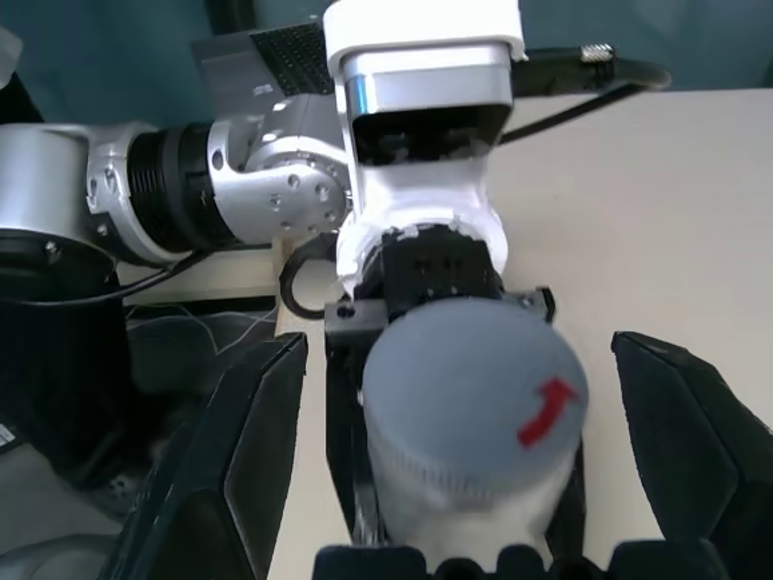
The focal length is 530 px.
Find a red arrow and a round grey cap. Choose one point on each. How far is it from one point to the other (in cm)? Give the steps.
Red arrow: pixel (556, 393), depth ≈ 11.1 cm
Round grey cap: pixel (475, 388), depth ≈ 11.1 cm
Offset across the image ≈ 1.7 cm
Depth offset = 11.1 − 11.1 = 0.0 cm
Total distance = √(offset across the image² + depth offset²) = √(1.7² + 0.0²) = 1.7 cm
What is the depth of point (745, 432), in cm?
8.3
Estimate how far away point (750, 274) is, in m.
0.40
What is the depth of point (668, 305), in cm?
38.1
